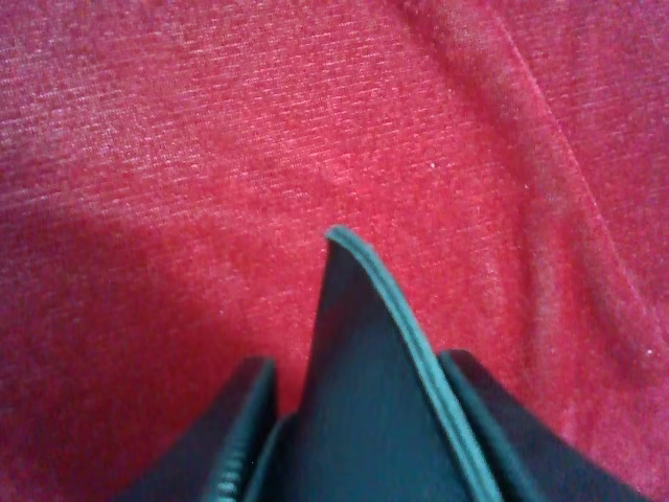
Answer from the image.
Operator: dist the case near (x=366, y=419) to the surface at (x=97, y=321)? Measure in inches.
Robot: 4.2 in
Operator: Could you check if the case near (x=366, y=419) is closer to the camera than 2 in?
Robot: No
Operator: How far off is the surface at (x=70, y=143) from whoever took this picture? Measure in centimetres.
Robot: 16.7 cm
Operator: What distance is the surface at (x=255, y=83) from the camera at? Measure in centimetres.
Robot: 18.3 cm
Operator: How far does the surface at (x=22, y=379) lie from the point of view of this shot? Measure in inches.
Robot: 6.7 in
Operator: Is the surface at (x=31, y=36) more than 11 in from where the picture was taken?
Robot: No
